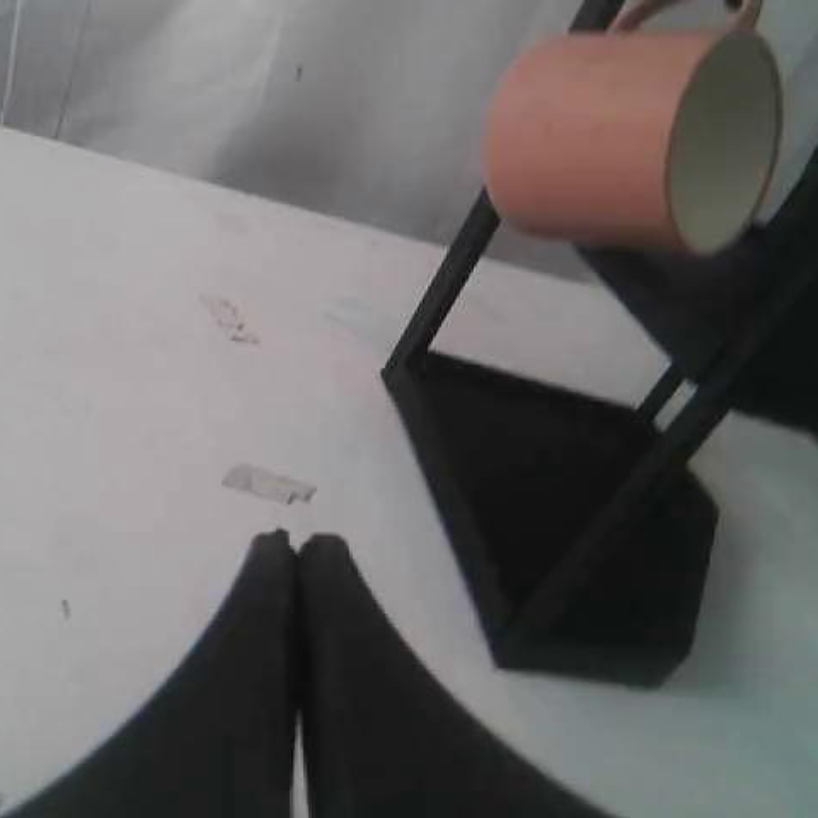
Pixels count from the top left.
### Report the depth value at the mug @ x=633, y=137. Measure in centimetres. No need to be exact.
31

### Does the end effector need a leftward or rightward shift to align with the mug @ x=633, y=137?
right

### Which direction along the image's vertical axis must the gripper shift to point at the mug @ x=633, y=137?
up

